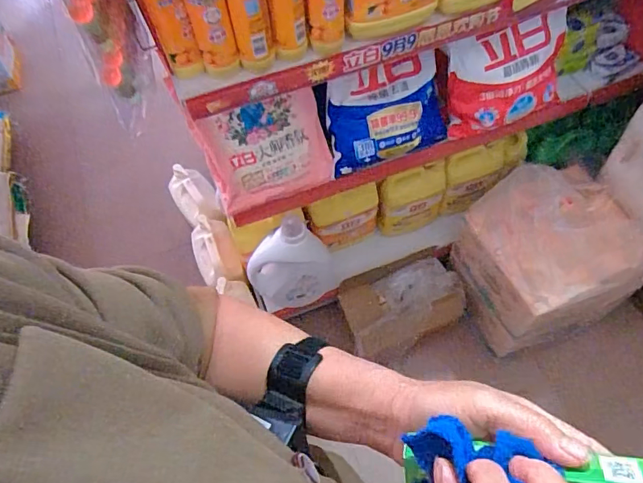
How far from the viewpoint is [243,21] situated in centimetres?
60.9

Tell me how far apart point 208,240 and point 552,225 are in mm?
864

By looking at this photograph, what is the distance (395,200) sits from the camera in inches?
47.18

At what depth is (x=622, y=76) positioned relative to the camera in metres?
1.063

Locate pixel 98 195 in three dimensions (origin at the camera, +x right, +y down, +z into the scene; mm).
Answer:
(-884, -184, 1811)

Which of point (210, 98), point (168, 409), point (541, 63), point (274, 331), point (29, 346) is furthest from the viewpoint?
point (541, 63)

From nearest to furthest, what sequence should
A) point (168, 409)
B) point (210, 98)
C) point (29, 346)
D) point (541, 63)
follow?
1. point (29, 346)
2. point (168, 409)
3. point (210, 98)
4. point (541, 63)

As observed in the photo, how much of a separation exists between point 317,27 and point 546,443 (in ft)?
1.938

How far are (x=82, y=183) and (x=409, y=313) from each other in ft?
4.533

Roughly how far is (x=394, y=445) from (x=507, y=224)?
32.96 inches

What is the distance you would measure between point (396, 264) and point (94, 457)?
111.4 cm

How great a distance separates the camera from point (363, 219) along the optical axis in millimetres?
1202

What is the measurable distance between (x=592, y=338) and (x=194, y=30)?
4.312ft

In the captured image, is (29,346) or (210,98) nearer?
(29,346)

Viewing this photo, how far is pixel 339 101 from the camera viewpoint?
0.885 meters

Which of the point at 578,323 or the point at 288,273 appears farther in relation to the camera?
the point at 578,323

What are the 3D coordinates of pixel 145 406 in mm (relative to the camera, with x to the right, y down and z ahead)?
(-83, 78, 216)

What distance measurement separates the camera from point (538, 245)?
0.994 m

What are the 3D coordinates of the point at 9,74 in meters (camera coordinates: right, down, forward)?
(-1.158, -0.617, 1.697)

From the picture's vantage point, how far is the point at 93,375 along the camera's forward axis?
0.676 ft

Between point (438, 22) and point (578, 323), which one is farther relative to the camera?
point (578, 323)

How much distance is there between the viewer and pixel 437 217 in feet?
4.316

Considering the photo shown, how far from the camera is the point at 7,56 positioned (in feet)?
5.596
